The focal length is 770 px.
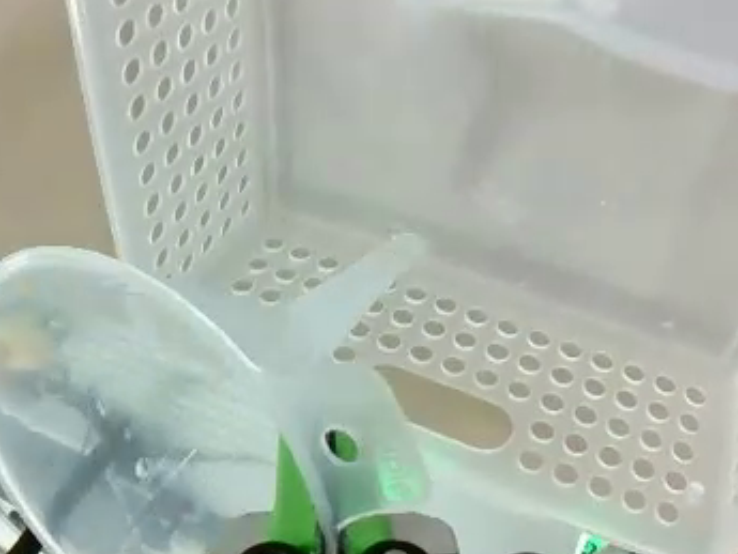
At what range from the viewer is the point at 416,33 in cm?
23.4

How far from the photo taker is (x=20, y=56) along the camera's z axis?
316 mm

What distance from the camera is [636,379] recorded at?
0.26 metres

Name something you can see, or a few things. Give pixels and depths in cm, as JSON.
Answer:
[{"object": "funnel", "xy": [114, 390], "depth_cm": 17.4}]

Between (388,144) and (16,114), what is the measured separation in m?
0.20

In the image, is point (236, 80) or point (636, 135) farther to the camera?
point (236, 80)

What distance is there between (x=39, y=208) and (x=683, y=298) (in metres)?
0.32

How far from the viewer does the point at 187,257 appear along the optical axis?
0.27 meters

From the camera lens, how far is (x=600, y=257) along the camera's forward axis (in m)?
0.26

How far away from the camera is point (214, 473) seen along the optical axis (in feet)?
0.59

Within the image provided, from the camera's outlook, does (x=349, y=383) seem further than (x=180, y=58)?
No

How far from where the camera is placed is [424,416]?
252 mm

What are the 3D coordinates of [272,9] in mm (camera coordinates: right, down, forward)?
(-31, -89, 248)

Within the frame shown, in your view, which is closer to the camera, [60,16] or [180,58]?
[180,58]

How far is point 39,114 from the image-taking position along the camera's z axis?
1.101ft

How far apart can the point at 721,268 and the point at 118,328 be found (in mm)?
189

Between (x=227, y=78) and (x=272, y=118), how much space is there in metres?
0.03

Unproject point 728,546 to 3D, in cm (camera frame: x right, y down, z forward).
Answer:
(10.9, 8.0, 20.7)
